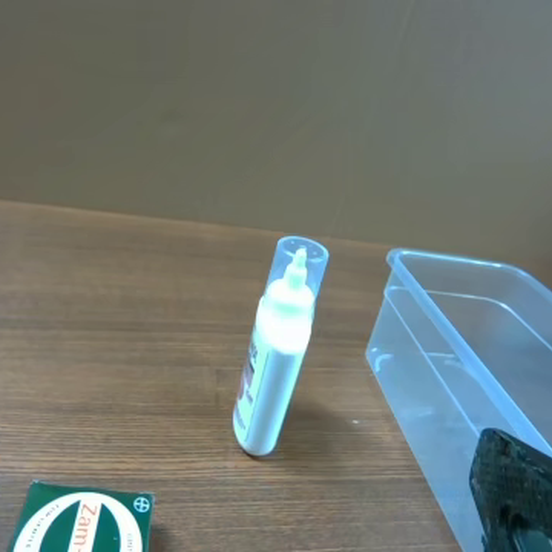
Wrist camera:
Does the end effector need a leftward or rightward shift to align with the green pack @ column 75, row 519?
left
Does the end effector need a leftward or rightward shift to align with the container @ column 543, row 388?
right
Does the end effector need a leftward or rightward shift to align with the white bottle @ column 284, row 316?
right
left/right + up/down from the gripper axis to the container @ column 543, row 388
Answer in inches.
9.2in to the right, 6.7in down
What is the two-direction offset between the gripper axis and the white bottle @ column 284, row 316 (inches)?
1.1in to the right, 2.7in down
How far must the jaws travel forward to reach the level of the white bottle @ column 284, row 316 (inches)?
6.6in
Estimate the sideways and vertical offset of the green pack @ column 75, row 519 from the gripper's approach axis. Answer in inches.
2.9in to the left, 5.0in down
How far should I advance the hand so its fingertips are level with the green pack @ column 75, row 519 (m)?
0.085m
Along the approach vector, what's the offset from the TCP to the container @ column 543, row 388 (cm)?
22.9cm
